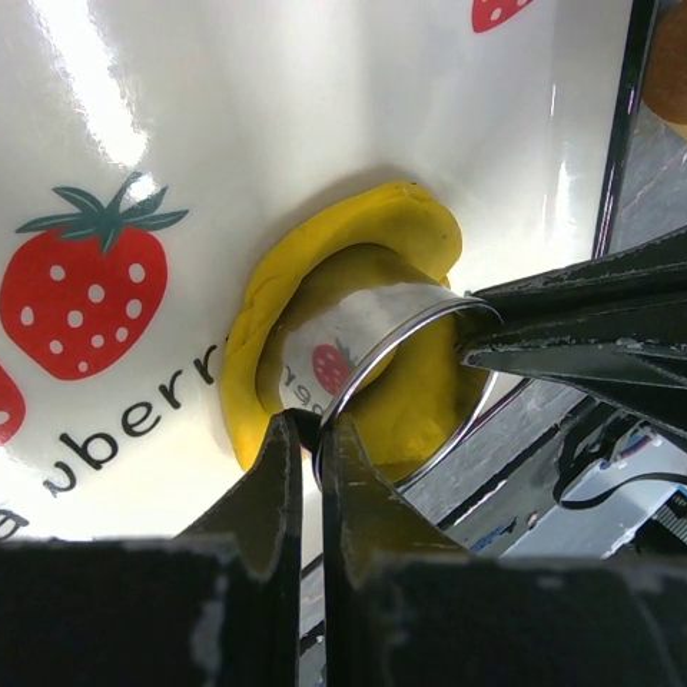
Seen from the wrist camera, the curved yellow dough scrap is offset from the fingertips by 2.0cm to the right.
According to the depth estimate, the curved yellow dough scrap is 15.0cm from the camera.
